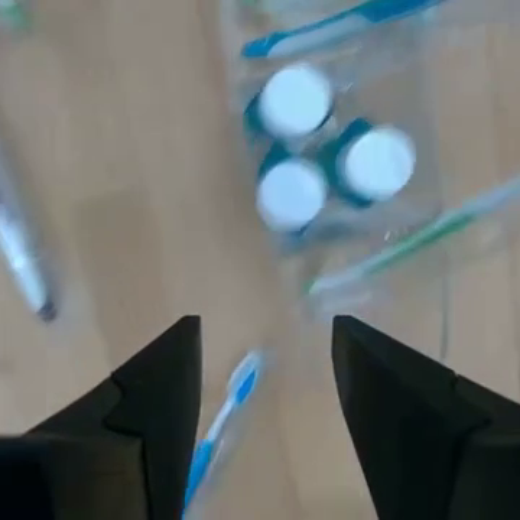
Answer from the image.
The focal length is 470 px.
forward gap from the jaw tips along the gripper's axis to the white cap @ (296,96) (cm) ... 7.0
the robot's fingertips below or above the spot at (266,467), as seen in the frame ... above
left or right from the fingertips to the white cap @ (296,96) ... right
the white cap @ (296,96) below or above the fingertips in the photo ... above
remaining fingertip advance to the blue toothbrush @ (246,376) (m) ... 0.134
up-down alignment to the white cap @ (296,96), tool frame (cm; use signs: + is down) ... -5.1
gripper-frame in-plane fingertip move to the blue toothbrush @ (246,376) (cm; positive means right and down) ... -0.1, 10.4
